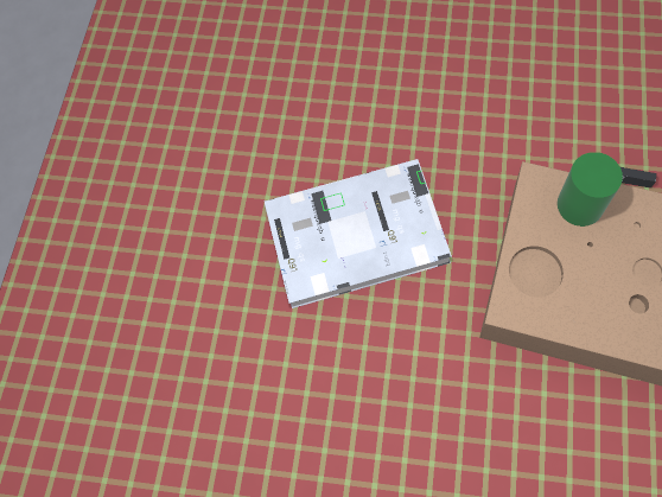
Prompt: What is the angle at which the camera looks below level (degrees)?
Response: 69

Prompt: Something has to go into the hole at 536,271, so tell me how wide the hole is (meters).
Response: 0.052

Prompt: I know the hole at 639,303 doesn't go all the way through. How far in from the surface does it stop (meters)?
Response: 0.012

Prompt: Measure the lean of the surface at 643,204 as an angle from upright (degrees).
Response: 90

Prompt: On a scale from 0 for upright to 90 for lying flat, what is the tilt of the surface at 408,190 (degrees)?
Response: 90

